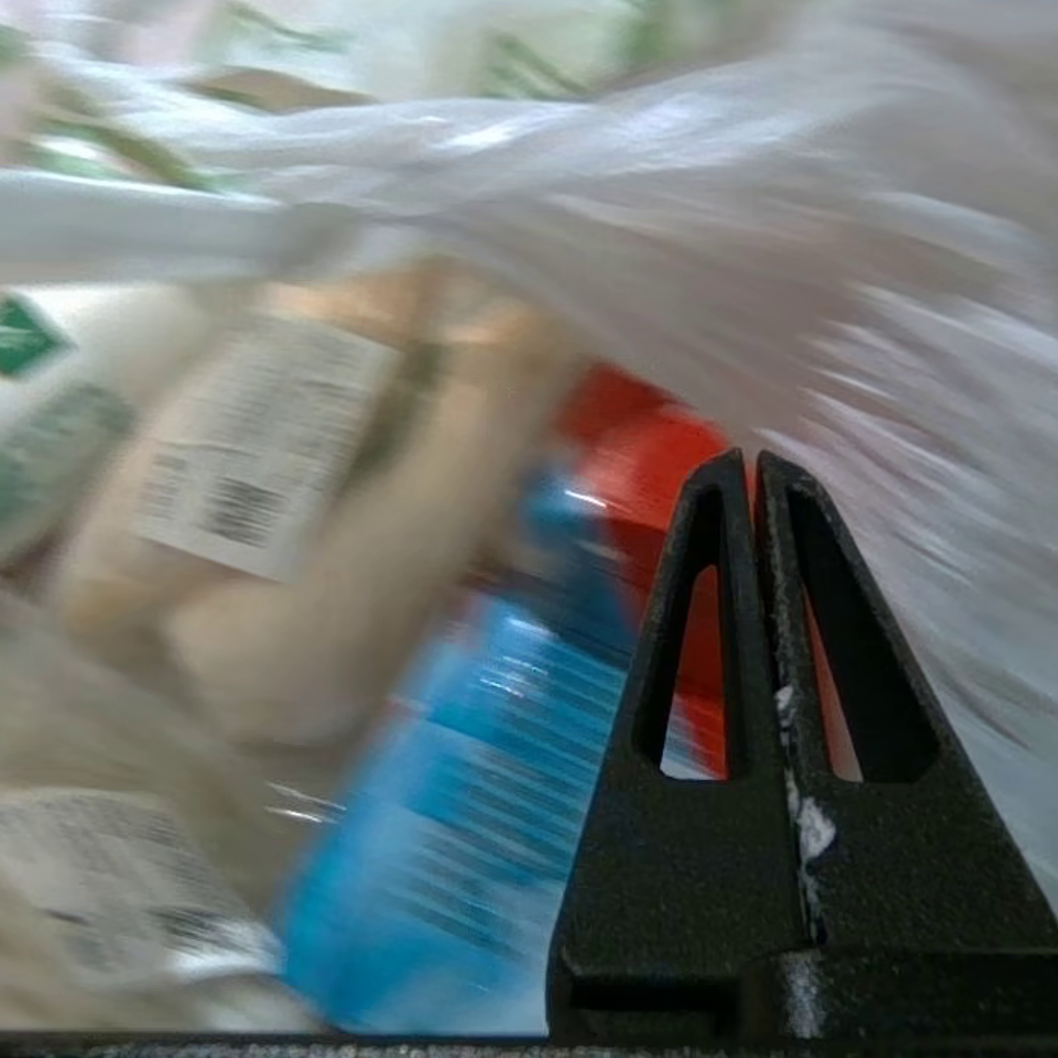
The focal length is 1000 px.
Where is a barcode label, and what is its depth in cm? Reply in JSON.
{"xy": [329, 465], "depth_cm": 22.3}
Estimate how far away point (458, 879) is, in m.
0.148
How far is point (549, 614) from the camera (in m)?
0.165
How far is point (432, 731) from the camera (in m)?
0.162
